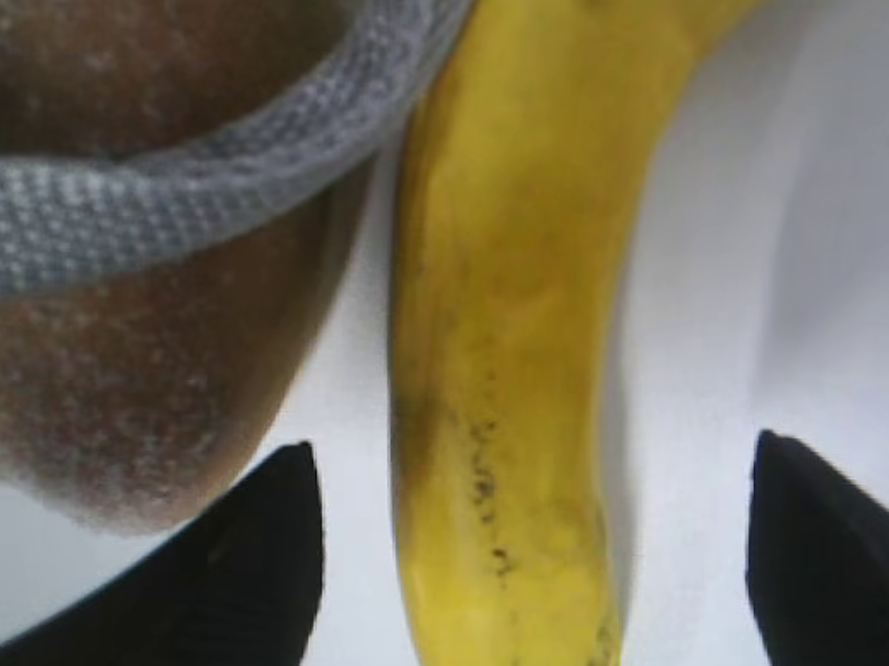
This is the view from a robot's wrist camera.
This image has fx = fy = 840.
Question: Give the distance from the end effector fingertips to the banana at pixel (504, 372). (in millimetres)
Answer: The gap is 19 millimetres.

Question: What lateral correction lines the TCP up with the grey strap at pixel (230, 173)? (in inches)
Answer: Roughly 1.1 inches to the left for the grey strap at pixel (230, 173).

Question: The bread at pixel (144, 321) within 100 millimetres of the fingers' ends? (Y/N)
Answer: Y

